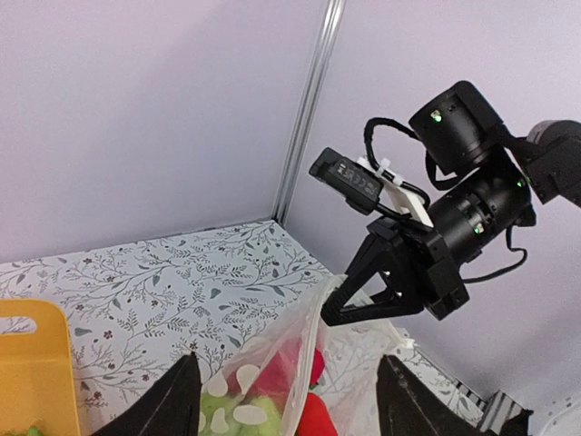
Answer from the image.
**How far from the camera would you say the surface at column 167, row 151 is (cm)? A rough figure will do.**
59

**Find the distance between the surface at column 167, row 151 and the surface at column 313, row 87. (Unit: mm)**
386

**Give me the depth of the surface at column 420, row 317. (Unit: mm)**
598

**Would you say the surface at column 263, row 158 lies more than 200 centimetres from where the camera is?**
nope

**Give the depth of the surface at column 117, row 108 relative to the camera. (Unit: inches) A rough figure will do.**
19

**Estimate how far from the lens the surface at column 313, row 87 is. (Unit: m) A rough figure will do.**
0.73

